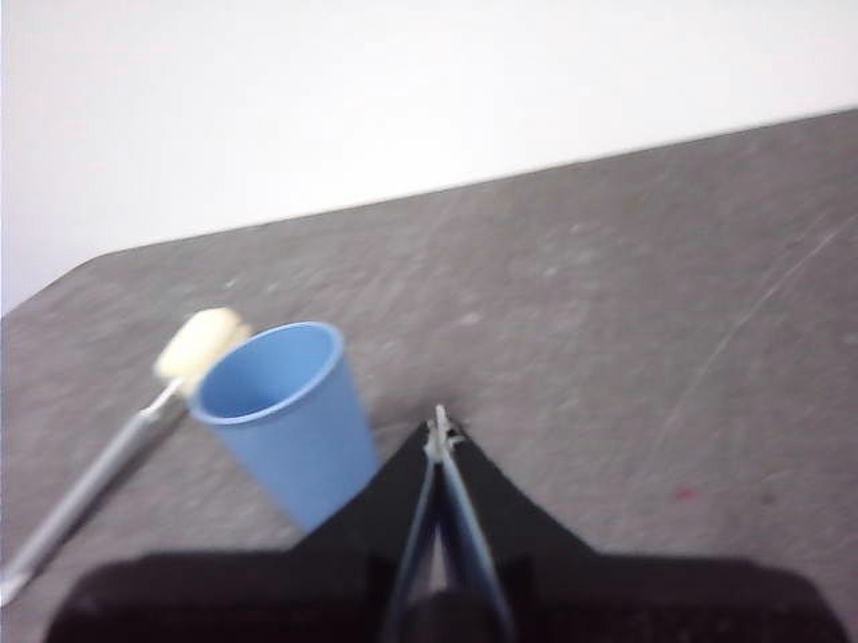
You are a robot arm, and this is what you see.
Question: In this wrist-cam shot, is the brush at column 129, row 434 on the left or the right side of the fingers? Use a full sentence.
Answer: The brush at column 129, row 434 is positioned to the gripper's left.

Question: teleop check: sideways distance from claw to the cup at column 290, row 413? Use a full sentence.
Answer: Relative to the jaws, the side-to-side position of the cup at column 290, row 413 is 2.8 inches left.

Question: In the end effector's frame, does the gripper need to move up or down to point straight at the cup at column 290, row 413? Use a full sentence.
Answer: For pointing at the cup at column 290, row 413, the required vertical shift in the gripper frame is down.

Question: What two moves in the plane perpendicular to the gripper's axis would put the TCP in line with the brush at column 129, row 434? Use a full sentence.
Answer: The sideways and vertical offset from the gripper's axis to the brush at column 129, row 434 is 9.4 inches left and 7.1 inches down.

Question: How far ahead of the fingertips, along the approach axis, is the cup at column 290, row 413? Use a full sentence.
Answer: Along the tool axis, the cup at column 290, row 413 sits beyond the tool tip by 5.3 inches.

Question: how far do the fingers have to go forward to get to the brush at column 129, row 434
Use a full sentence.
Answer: Depth-wise, along the approach, the brush at column 129, row 434 lies in front of the fingers by 11.4 inches.

